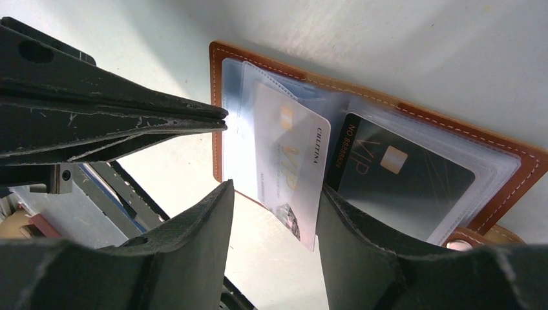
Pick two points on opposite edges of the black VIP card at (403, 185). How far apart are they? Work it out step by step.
Actual size ≈ 5.3 cm
Edge pixels: (335, 151), (451, 209)
Size in pixels = √((451 - 335)² + (209 - 151)²) = 130 px
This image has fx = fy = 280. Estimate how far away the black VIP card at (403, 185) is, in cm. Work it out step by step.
Depth = focal length · actual size / size in pixels = 280 · 5.3 / 130 = 11.4 cm
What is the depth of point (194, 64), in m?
0.169
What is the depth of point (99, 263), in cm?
4.1
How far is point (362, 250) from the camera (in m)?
0.069
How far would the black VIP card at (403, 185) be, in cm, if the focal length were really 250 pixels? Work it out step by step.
Depth = focal length · actual size / size in pixels = 250 · 5.3 / 130 = 10.2 cm
